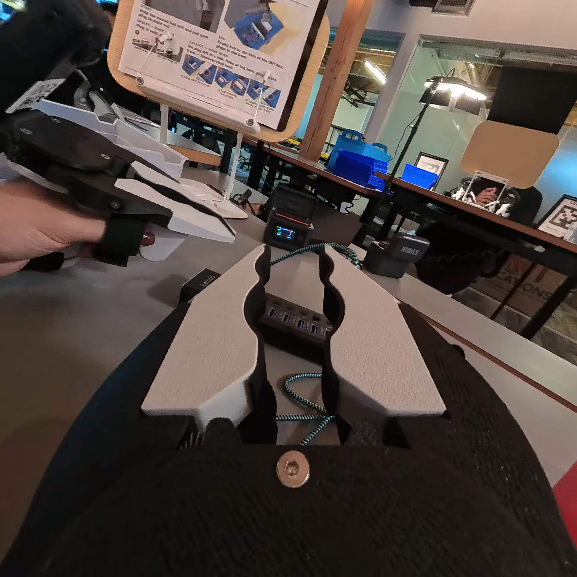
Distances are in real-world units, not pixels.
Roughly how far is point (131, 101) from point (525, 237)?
7.413 ft

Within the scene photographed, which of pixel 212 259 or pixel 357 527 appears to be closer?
pixel 357 527

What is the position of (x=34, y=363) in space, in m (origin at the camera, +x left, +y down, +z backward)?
(0.152, 0.045, -0.178)

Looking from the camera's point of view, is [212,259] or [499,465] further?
[212,259]

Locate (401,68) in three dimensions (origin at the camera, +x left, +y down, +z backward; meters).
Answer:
(-1.404, -2.732, -3.319)

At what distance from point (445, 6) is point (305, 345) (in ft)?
14.621

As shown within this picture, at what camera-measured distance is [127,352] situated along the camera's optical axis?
0.205 metres

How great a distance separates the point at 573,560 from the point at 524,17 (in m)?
4.340

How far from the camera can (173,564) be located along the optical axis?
0.141ft

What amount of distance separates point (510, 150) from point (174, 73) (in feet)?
4.797

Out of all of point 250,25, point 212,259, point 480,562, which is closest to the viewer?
point 480,562

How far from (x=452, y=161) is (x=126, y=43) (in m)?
3.745

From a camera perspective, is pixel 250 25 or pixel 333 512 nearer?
pixel 333 512

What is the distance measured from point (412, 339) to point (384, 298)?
1.9 cm

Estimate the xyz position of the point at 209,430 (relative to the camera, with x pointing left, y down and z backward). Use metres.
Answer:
(0.016, 0.029, -0.062)

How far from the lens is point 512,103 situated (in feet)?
3.778

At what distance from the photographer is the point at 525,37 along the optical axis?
102.17 inches

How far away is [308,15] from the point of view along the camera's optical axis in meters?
0.441

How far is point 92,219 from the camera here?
199mm

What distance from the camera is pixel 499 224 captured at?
1.377 m

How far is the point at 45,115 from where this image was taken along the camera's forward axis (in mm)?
197

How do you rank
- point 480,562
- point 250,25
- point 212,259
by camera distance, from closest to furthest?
point 480,562 → point 212,259 → point 250,25

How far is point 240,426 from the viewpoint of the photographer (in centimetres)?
18.3
